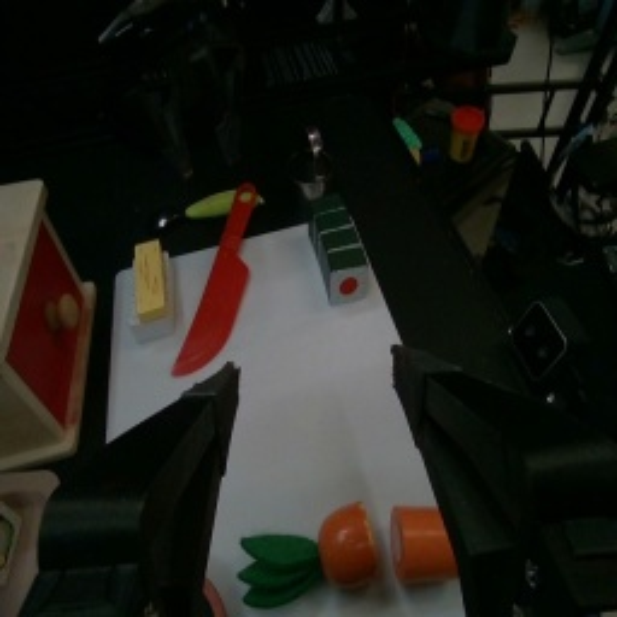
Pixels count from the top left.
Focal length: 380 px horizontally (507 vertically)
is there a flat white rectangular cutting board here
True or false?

true

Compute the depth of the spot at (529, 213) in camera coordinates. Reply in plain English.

The camera sees the spot at (529, 213) at a depth of 138.2 cm.

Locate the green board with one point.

I can't tell, because I don't see any green board.

